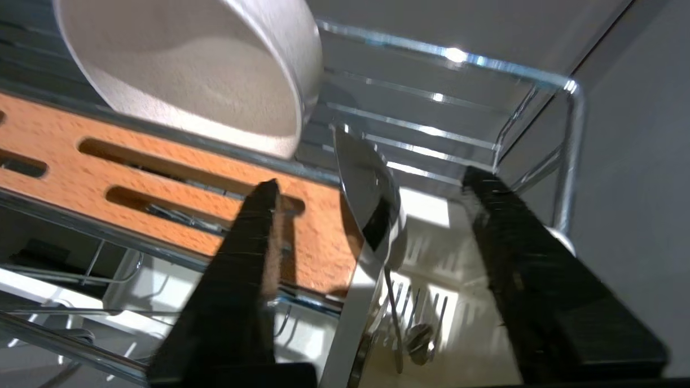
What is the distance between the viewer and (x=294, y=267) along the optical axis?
0.478 feet

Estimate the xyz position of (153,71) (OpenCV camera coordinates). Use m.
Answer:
(-0.105, -0.067, 0.202)

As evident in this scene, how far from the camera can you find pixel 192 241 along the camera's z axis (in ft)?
0.493

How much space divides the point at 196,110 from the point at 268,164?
0.305ft

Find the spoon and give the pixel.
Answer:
[370, 205]

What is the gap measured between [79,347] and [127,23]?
14.7 centimetres

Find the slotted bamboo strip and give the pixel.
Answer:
[172,185]

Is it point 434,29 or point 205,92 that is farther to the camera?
point 434,29

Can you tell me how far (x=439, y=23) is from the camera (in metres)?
0.299

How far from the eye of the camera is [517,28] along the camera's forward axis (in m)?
0.280

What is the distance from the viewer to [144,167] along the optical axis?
0.575 ft

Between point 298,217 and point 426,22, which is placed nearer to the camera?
point 298,217

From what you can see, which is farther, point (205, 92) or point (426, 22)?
point (426, 22)

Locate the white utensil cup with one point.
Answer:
(433,309)

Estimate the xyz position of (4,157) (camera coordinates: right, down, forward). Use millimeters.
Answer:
(-162, -18, 175)

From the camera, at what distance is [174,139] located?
16.8cm

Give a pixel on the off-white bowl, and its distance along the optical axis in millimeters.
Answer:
(190, 66), 205 millimeters

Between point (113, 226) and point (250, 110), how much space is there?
0.332ft

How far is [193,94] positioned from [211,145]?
0.071 m

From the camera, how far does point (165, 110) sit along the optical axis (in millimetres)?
213

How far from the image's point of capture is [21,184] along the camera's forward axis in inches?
6.48
